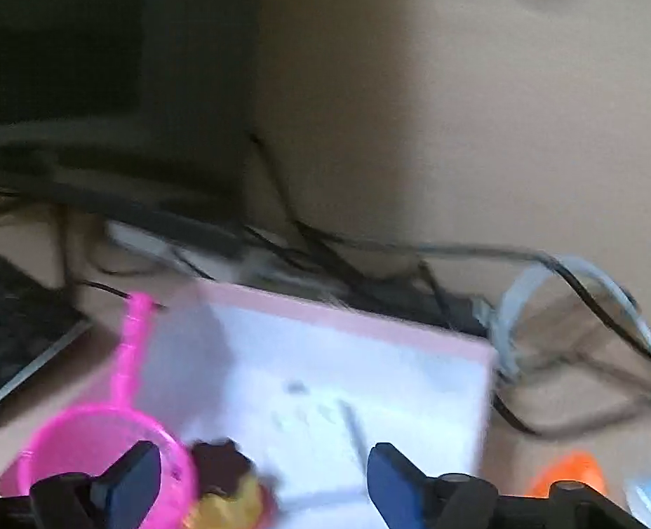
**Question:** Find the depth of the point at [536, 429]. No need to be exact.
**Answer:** 0.31 m

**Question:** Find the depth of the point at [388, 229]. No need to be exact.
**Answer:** 0.42 m

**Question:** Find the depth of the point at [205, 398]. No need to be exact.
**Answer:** 0.33 m

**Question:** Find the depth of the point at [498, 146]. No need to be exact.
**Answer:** 0.35 m

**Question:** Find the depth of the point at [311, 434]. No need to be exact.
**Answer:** 0.30 m

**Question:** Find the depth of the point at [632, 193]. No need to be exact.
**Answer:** 0.31 m

